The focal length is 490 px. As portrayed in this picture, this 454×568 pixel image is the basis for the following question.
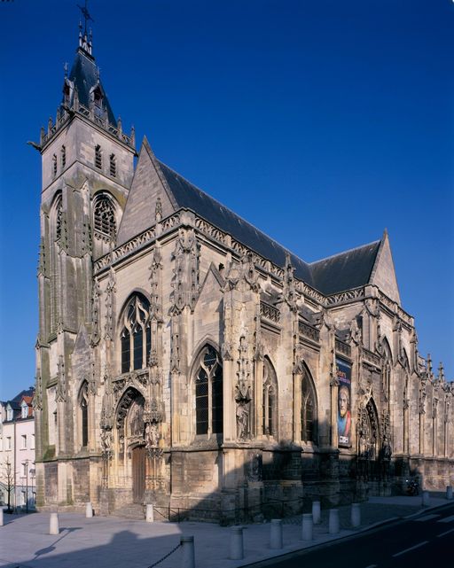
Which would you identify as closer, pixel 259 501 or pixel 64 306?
pixel 259 501

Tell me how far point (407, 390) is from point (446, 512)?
10721 mm

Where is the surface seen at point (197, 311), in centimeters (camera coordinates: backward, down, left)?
(-1767, 99, 107)

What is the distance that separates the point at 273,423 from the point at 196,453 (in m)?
3.25

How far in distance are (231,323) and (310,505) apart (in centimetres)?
834

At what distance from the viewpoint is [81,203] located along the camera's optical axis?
2659 centimetres

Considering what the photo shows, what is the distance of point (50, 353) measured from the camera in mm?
26781

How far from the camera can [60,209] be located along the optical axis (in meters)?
28.1

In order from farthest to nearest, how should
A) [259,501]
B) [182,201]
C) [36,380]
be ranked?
1. [36,380]
2. [182,201]
3. [259,501]

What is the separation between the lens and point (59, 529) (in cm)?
1474

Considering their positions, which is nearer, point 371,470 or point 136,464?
point 136,464

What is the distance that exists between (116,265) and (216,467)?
10.6m

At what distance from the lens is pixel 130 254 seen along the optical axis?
2142 centimetres

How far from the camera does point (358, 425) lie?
23.2 meters

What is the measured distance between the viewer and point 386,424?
26578 mm

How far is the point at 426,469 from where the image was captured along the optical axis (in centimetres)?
3055

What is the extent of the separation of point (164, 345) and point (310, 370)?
6447mm

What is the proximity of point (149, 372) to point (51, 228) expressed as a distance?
14129 mm

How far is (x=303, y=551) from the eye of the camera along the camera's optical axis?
1035 centimetres

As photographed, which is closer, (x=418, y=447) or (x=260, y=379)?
(x=260, y=379)

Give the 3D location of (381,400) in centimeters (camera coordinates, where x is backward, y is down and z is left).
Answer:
(-2695, 640, -852)

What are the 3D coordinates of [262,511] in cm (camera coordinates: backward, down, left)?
(-1529, 712, -112)

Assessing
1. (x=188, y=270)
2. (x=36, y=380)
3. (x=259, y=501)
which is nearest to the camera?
(x=259, y=501)
